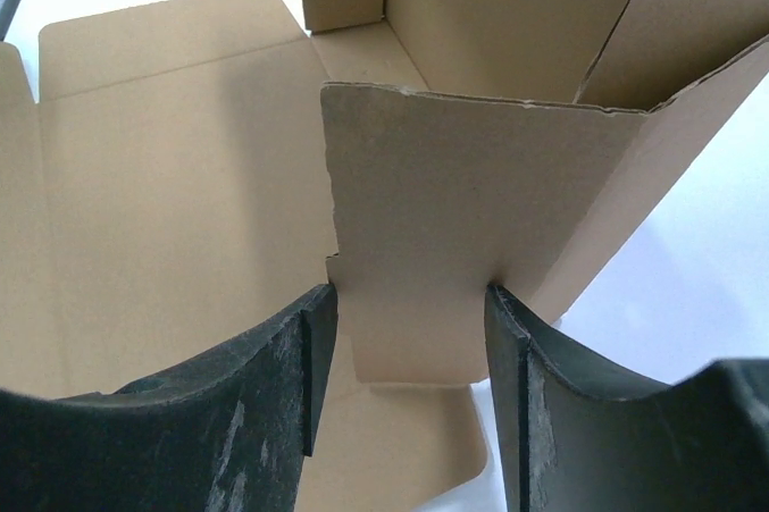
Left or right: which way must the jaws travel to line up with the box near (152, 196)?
left
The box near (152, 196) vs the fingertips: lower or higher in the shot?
higher
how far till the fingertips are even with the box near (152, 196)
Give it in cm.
11.7 cm
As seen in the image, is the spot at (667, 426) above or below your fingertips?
below
